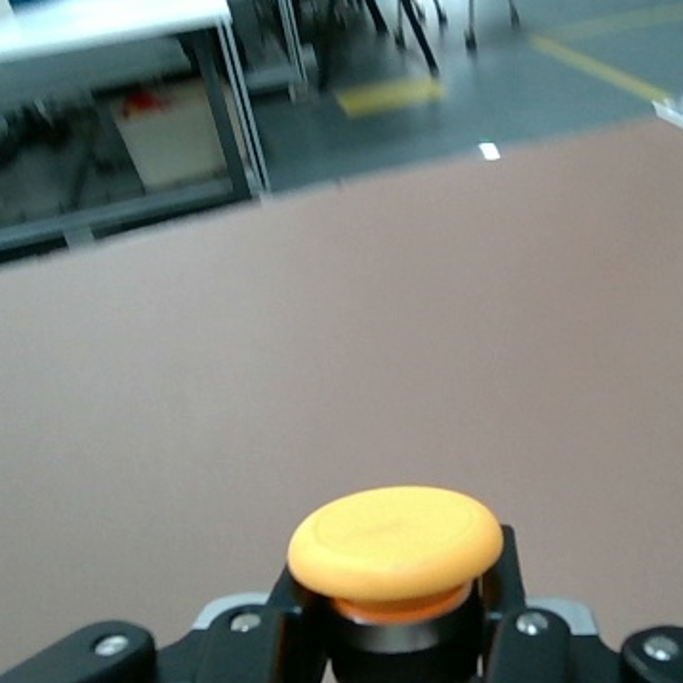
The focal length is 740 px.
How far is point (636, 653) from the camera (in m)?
0.11
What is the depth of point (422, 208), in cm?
53.4
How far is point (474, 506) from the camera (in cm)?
13.5
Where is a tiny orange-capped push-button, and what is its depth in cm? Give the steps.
Position in the image: (395, 554)
Edge pixels: (289, 555), (498, 555)
Apparent size = 498 - 289 = 209 px
Real size: about 3.6 cm
Distance from the camera = focal length * real size / apparent size = 740 * 3.6 / 209 = 12.7 cm
